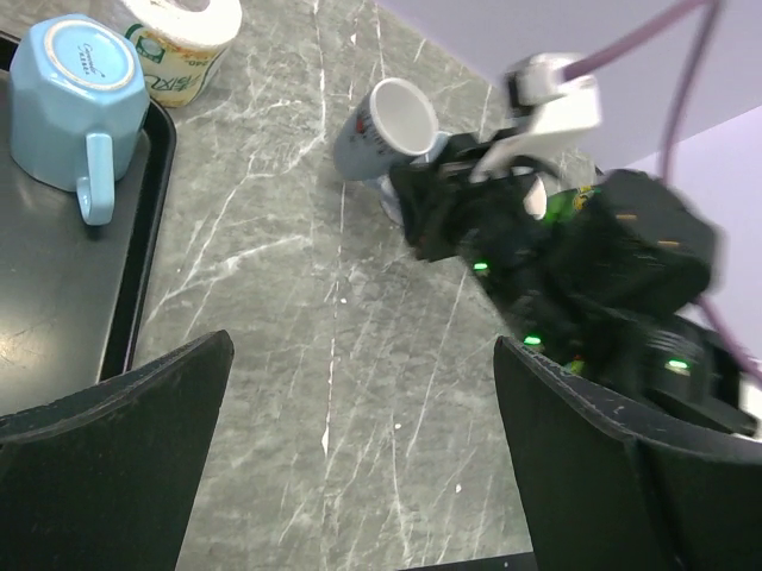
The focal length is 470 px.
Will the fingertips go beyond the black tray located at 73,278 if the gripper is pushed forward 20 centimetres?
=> yes
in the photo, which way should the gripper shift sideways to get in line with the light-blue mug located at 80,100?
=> left
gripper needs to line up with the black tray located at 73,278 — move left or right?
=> left
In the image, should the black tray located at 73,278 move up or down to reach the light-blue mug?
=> up
